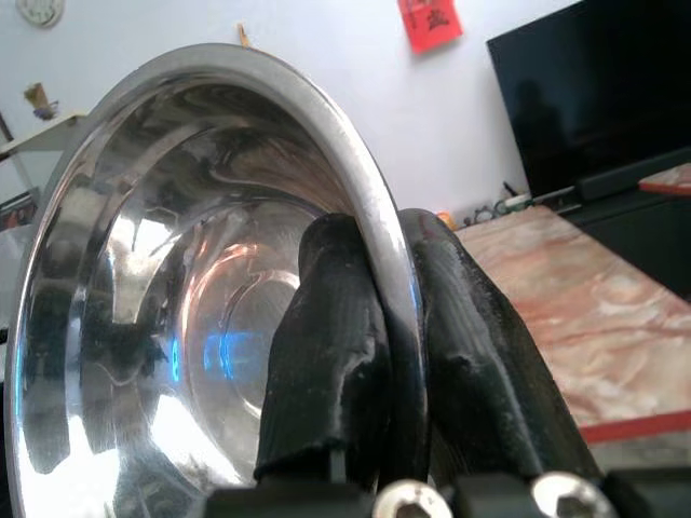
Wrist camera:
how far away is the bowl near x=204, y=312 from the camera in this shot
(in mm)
approximately 149 millimetres

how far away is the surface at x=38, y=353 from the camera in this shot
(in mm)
approximately 143 millimetres

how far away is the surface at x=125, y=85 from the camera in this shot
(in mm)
approximately 105 millimetres

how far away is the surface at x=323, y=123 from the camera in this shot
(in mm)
approximately 71 millimetres

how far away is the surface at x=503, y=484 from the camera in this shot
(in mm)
approximately 57 millimetres

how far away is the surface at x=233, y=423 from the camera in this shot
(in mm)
approximately 140 millimetres

